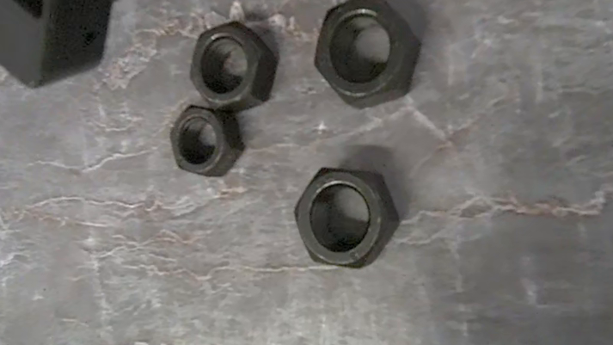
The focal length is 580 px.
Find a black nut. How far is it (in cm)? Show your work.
Pixel: (342, 210)
Edges: (294, 214), (397, 222)
Apparent span = sqrt((397 - 294)**2 + (222 - 214)**2) = 103 px
Physical span ~ 2.6 cm
Distance = focal length * physical span / apparent span = 580 * 2.6 / 103 = 14.6 cm
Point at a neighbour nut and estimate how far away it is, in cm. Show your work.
Pixel: (234, 59)
Edges: (193, 60), (274, 73)
Apparent span = sqrt((274 - 193)**2 + (73 - 60)**2) = 82 px
Physical span ~ 2.3 cm
Distance = focal length * physical span / apparent span = 580 * 2.3 / 82 = 16.3 cm
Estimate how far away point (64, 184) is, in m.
0.19
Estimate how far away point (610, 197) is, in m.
0.14
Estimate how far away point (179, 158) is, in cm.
16.5
